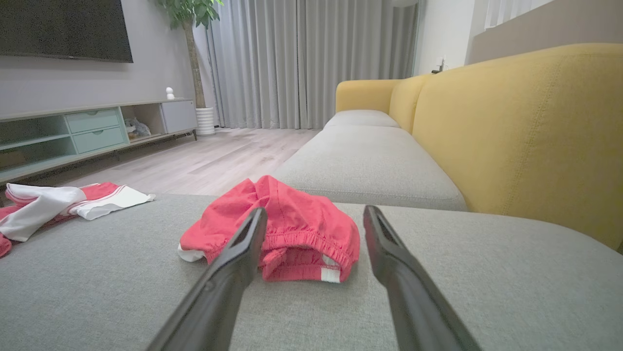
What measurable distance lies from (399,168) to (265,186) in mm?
511

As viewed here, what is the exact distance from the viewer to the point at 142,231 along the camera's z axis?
36.2 centimetres

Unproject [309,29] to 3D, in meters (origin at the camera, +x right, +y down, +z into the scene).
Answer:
(-0.031, -2.274, 3.254)

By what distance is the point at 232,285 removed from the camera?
7.4cm

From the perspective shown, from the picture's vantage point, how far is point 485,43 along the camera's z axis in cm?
127.7

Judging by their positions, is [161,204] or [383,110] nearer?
[161,204]

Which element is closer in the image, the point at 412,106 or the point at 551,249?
the point at 551,249

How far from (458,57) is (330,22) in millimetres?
2208

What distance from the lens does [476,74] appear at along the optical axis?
2.426 feet

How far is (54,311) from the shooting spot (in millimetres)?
231

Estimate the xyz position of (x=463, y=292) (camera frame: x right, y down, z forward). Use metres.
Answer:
(0.159, 0.102, 0.248)

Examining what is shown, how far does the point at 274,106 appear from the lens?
12.262 feet

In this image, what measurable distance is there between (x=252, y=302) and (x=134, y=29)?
333.3 centimetres

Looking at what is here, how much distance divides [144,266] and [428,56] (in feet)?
9.569

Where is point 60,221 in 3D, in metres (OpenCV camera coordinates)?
(-0.449, 0.047, 0.411)

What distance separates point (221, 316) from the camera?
2.57 inches

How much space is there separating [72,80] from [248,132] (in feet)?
6.430

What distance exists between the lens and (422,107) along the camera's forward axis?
1313mm

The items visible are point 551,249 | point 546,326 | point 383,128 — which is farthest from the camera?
point 383,128

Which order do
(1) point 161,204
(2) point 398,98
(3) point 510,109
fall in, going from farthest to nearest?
(2) point 398,98 → (3) point 510,109 → (1) point 161,204

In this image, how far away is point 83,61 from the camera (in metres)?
1.971

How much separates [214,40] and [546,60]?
13.582ft

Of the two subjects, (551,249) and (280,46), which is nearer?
(551,249)
